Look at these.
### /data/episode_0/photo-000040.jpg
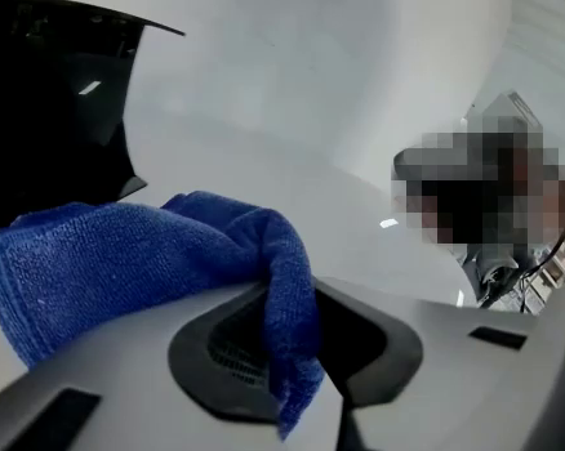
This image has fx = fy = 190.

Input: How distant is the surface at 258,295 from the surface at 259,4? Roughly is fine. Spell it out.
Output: fifteen inches
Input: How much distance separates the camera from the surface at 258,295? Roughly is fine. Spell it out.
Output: four inches
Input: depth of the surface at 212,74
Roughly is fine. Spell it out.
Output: ten inches
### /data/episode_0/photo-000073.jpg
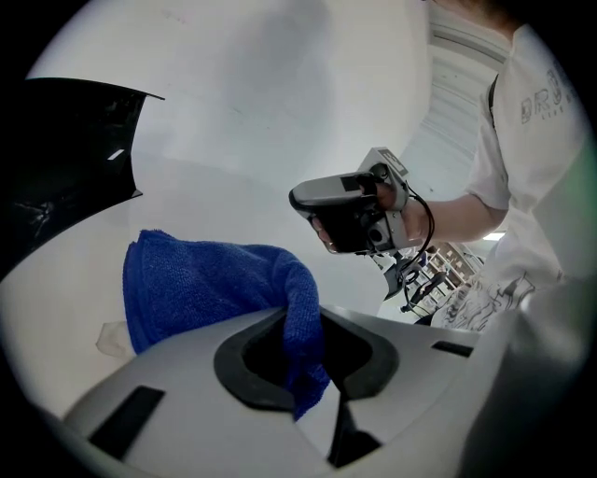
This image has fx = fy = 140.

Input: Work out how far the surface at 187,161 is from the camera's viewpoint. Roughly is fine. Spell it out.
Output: eleven inches
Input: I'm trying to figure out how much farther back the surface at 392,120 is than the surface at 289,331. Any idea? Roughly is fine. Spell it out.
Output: twenty-five inches
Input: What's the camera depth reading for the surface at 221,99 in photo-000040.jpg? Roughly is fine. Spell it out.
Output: twelve inches
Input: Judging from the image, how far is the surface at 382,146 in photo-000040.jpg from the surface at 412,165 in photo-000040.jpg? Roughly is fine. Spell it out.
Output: twenty-one inches
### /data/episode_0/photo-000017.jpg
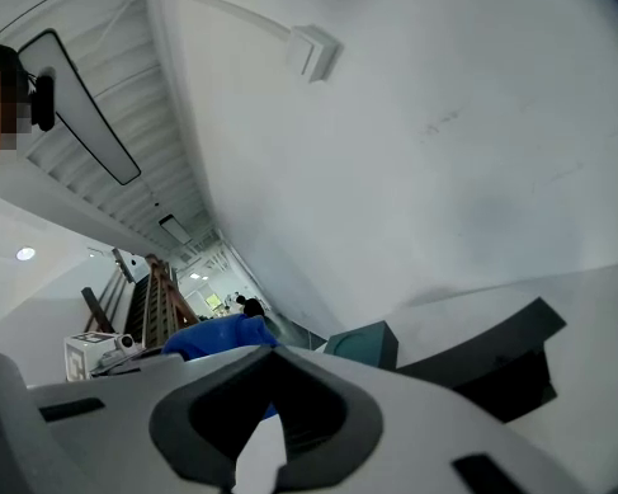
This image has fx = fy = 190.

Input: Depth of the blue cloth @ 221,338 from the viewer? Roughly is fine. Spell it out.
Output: six inches
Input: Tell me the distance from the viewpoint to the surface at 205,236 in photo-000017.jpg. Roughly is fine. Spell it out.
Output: one hundred forty-one inches
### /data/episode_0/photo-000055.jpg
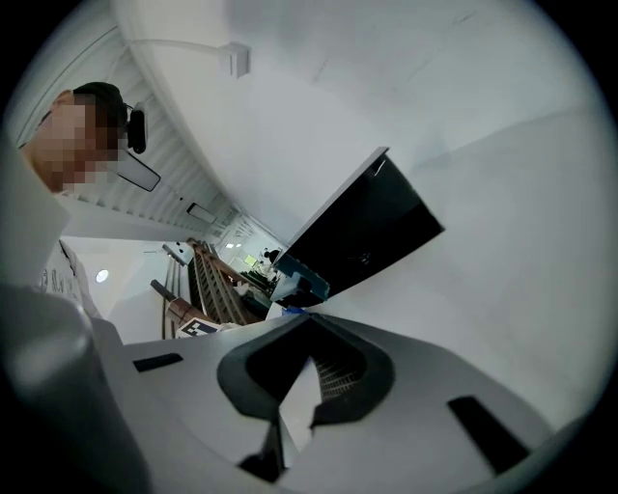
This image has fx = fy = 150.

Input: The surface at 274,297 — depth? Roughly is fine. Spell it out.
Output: fourteen inches
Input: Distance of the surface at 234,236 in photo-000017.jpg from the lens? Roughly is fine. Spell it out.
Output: ninety-one inches
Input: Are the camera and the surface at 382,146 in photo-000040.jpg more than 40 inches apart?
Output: no
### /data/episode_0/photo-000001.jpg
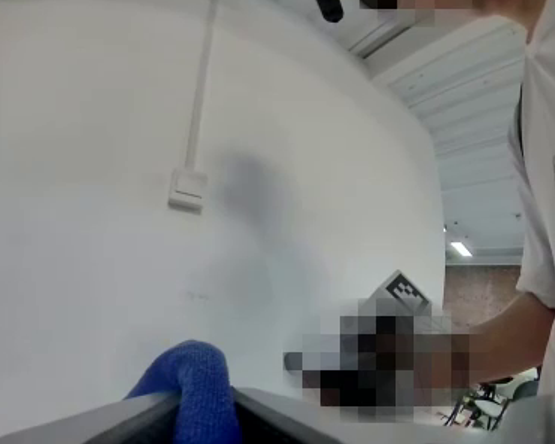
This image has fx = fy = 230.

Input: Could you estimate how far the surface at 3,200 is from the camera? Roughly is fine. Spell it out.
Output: eleven inches
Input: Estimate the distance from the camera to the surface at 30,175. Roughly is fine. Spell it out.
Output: thirteen inches
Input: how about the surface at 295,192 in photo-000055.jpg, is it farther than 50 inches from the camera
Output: no
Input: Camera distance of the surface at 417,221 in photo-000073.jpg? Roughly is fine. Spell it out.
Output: seven inches
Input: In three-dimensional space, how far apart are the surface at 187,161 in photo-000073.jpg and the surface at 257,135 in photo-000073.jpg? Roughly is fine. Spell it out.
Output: eight inches
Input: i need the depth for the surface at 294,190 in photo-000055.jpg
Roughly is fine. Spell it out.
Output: thirty-two inches
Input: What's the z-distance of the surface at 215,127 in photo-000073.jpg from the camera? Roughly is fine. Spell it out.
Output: eleven inches
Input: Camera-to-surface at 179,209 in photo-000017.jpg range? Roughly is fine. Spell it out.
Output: ninety-eight inches
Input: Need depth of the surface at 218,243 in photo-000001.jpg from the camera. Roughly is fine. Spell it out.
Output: twenty-three inches
